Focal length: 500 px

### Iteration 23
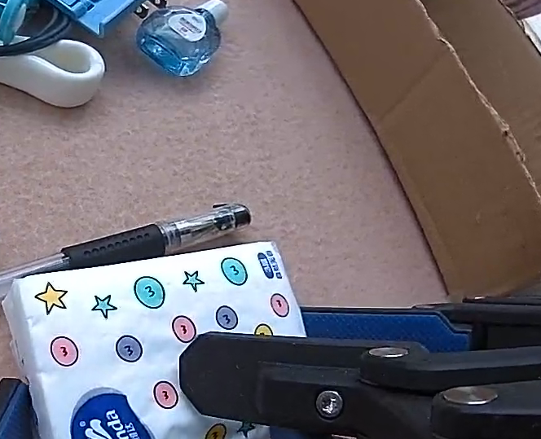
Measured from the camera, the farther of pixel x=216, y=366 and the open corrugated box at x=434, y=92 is the open corrugated box at x=434, y=92.
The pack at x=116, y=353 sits 11 cm from the camera.
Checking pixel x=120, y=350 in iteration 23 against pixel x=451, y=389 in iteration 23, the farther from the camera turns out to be pixel x=120, y=350 in iteration 23.
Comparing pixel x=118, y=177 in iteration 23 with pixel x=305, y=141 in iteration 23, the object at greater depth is pixel x=305, y=141 in iteration 23.

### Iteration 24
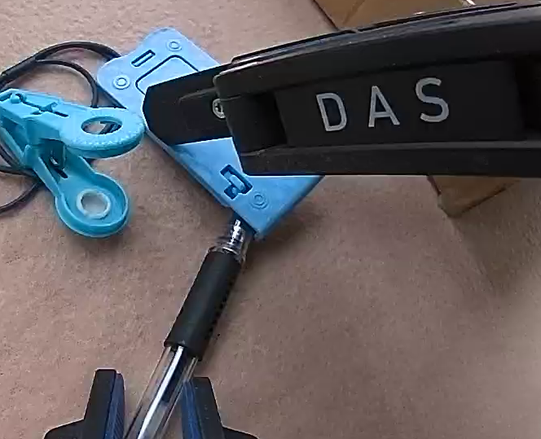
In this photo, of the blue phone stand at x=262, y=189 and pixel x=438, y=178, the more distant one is pixel x=438, y=178.
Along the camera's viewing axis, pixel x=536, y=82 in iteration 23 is 32 cm out.
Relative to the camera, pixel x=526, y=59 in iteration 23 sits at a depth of 32 cm.
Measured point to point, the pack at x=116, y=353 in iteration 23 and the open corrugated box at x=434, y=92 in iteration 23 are 18 cm apart.
